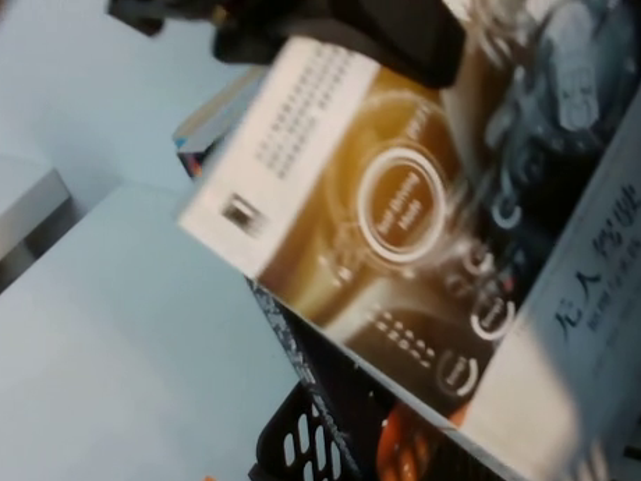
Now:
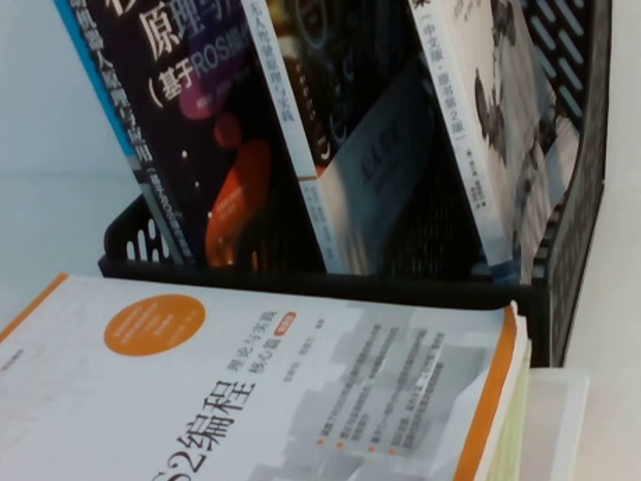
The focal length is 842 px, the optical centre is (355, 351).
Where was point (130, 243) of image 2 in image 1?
[289, 436]
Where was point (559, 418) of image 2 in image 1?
out of view
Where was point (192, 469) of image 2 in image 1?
out of view
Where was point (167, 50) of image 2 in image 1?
hidden
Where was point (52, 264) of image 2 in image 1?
[215, 364]
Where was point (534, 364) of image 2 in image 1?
out of view
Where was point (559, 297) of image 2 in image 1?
out of view
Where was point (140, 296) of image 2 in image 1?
out of view
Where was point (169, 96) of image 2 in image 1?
hidden
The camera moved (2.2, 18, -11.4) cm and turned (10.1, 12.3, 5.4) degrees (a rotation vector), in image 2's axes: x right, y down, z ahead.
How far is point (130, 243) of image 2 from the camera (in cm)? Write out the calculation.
In image 1: (289, 436)
Lens distortion: small
Without the rotation = (289, 436) rotated by (-10.1, -12.3, -5.4) degrees = (112, 613)
Parallax in y = 613 - 243 = 370 px
Pixels from centre = 613 - 351 = 262 px
Depth = (focal length × move down - pixels from centre × move ahead) / parallax = (842 × 18 - 262 × (-11.4)) / 370 = (15156 - (-2986.8)) / 370 = 18142.8 / 370 = 49.0 cm
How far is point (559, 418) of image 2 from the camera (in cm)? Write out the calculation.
In image 1: out of view, so can't triangulate
Estimated depth ≈ 38.6 cm
